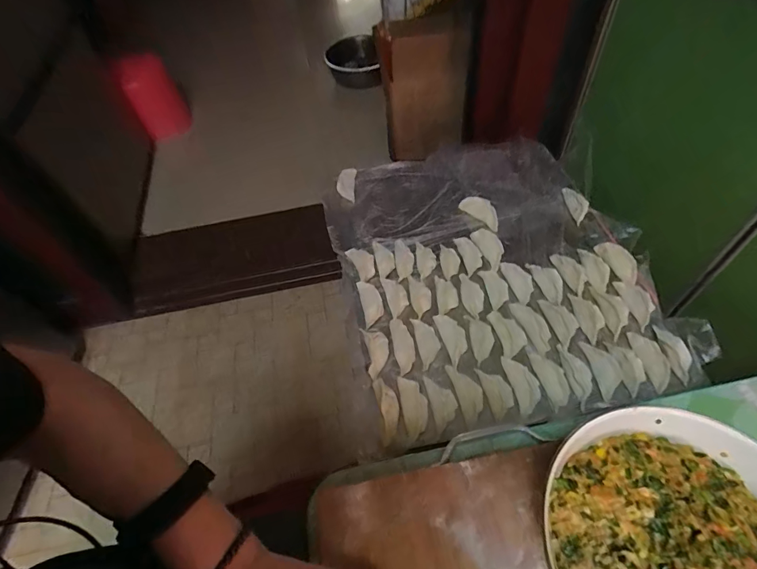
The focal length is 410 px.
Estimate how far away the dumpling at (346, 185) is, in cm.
72.6
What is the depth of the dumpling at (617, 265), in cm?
56.0
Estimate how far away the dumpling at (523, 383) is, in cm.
47.5
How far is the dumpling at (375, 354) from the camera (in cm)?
52.0
